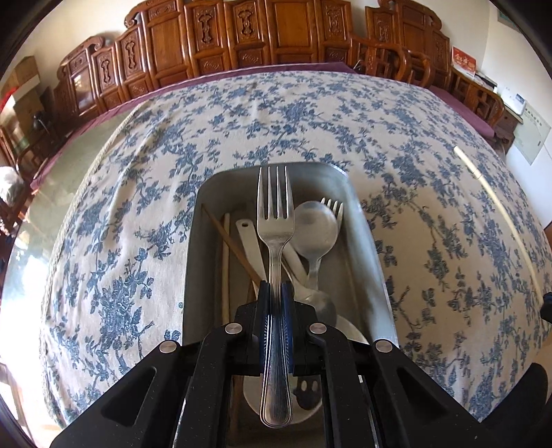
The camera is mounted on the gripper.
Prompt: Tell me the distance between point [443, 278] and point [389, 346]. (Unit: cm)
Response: 15.9

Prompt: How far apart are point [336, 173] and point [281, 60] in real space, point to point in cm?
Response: 115.9

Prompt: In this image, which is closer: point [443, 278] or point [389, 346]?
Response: point [389, 346]

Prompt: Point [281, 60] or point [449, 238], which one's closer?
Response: point [449, 238]

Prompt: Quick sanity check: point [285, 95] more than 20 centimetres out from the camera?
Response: Yep.

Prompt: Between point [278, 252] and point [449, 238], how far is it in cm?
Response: 20.2

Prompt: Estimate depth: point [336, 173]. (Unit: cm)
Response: 16.5

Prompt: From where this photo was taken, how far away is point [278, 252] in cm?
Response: 14.2

